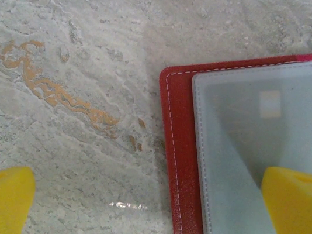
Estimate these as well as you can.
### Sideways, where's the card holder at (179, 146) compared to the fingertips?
right 14 millimeters

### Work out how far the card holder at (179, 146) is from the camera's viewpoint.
102 millimeters

